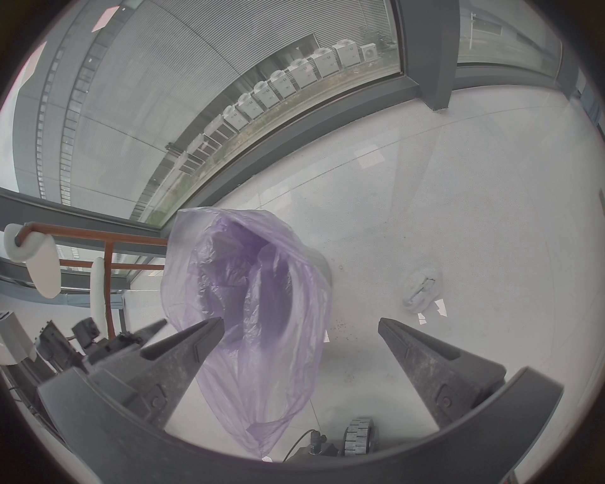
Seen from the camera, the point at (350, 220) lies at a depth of 40.6 cm.
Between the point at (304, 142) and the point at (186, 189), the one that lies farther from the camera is the point at (186, 189).
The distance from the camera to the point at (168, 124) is 32.9 cm.
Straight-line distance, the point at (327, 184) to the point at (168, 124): 51.0 cm.
